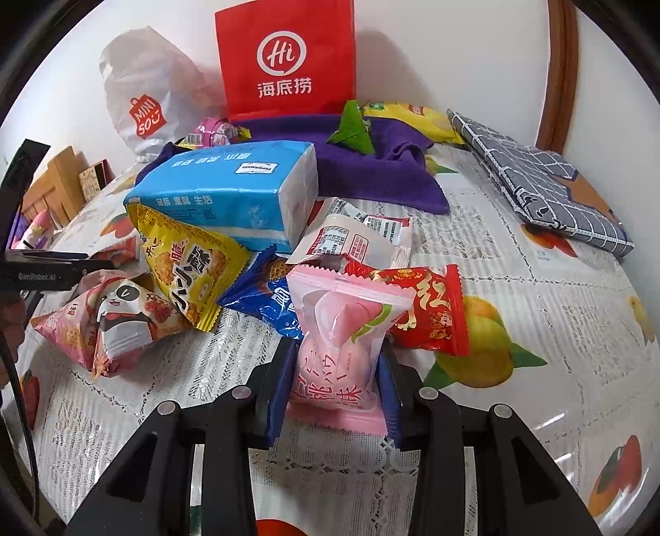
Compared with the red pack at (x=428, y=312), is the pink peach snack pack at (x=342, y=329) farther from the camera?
No
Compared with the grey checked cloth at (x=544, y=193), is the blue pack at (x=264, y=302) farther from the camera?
No
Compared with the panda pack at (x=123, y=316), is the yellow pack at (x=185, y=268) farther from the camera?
Yes
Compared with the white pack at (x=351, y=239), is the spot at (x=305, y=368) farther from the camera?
No
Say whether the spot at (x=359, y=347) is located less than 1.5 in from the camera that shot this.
No
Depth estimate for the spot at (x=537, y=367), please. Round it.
It's 4 in away.
